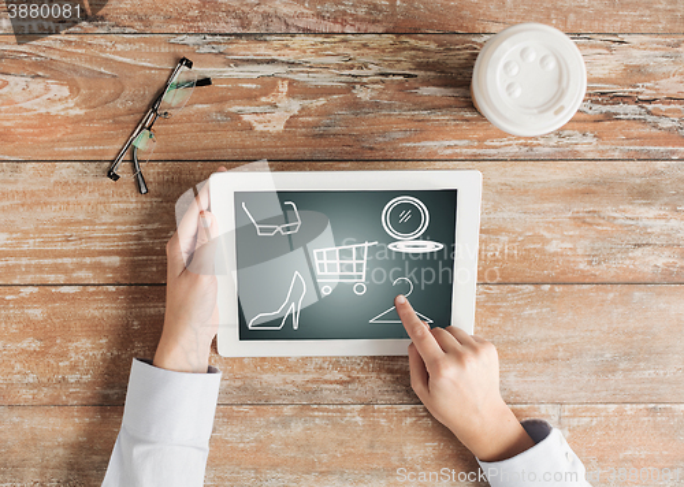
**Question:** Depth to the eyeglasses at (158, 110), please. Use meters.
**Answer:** Around 0.45 meters.

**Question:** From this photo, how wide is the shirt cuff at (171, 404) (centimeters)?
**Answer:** The shirt cuff at (171, 404): about 8 centimeters.

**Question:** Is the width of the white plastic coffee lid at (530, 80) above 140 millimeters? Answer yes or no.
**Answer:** no

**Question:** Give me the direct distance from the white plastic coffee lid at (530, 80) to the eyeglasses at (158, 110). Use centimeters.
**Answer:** Approximately 33 centimeters.

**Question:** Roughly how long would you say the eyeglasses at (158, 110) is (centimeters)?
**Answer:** Around 13 centimeters long.

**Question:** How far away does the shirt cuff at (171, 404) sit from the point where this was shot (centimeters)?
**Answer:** Maybe 43 centimeters.

